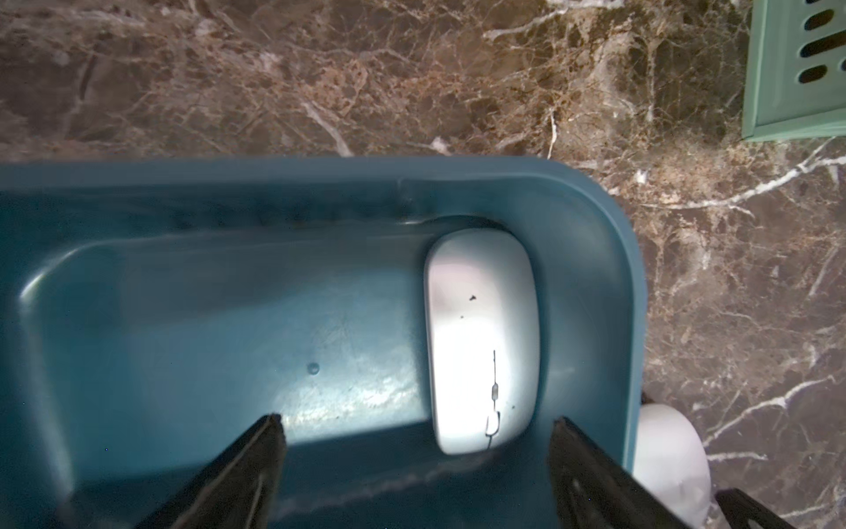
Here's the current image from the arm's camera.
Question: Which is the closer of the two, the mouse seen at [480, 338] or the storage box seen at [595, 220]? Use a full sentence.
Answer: Checking the mouse seen at [480, 338] against the storage box seen at [595, 220], the one with less depth is the storage box.

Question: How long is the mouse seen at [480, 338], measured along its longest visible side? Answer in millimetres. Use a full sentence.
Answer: Measured end to end, the mouse seen at [480, 338] is approximately 97 millimetres.

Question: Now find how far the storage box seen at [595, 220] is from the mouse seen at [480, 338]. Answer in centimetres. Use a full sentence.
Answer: Measured point to point, the mouse seen at [480, 338] and the storage box seen at [595, 220] are 6.6 centimetres apart.

